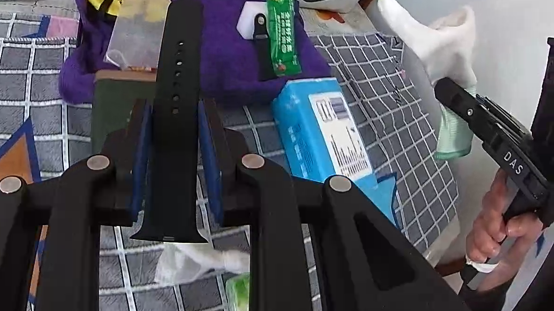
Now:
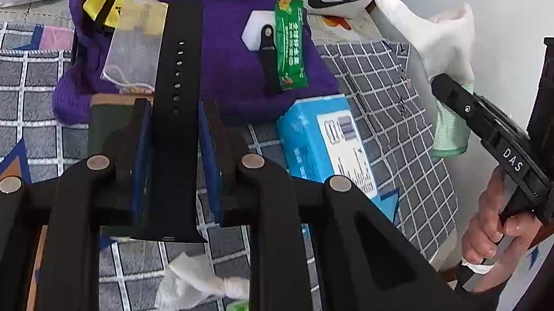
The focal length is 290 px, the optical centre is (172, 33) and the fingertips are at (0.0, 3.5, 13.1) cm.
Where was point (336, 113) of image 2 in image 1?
[328, 94]
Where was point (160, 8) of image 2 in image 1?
out of view
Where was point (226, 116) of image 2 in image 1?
[222, 102]
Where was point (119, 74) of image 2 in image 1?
[121, 58]
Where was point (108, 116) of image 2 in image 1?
[111, 97]
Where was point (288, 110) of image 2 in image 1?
[281, 91]
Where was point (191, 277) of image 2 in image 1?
[190, 250]
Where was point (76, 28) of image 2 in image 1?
[81, 16]
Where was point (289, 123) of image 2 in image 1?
[282, 103]
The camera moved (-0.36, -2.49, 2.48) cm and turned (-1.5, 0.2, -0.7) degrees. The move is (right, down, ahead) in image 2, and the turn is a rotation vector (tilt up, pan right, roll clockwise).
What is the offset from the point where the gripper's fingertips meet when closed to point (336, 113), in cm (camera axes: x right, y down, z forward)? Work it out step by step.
In image 1: (328, 94)
Lens distortion: too large to triangulate
Depth by eye: about 29.1 cm
Right of the camera: about 19.1 cm
Down from the camera: about 9.3 cm
From the fingertips = (right, down, depth) - fingertips = (19.1, 9.3, 29.1) - (0.0, 3.5, 13.1) = (19.1, 5.8, 16.0) cm
Between the fingers? no
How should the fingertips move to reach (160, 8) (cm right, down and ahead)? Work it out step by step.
In image 1: out of view, so can't triangulate
Depth by eye: about 33.9 cm
Right of the camera = (x - centre x) * depth / focal length = (160 - 172) * 33.9 / 290 = -1.4 cm
Down from the camera = (y - centre y) * depth / focal length = (8 - 33) * 33.9 / 290 = -2.9 cm
From the fingertips = (right, down, depth) - fingertips = (-1.4, -2.9, 33.9) - (0.0, 3.5, 13.1) = (-1.4, -6.4, 20.8) cm
Between the fingers? no
